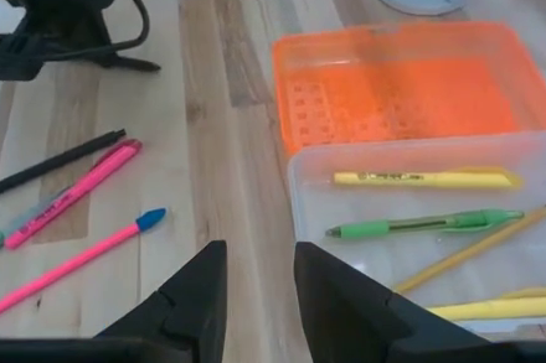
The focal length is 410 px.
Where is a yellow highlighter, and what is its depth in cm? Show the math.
Pixel: (426, 177)
Edges: (333, 177), (520, 177)
Apparent size = 520 − 333 = 187 px
Actual size ≈ 14.2 cm
Distance = focal length × actual size ÷ apparent size = 410 × 14.2 ÷ 187 = 31.1 cm
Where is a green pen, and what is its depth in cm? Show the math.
Pixel: (421, 224)
Edges: (328, 235), (524, 215)
Apparent size = √((524 − 328)² + (235 − 215)²) = 197 px
Actual size ≈ 14.3 cm
Distance = focal length × actual size ÷ apparent size = 410 × 14.3 ÷ 197 = 29.8 cm
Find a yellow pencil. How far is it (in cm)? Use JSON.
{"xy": [482, 243], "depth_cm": 28.7}
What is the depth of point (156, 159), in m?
0.358
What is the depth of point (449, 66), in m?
0.379
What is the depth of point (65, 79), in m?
0.422
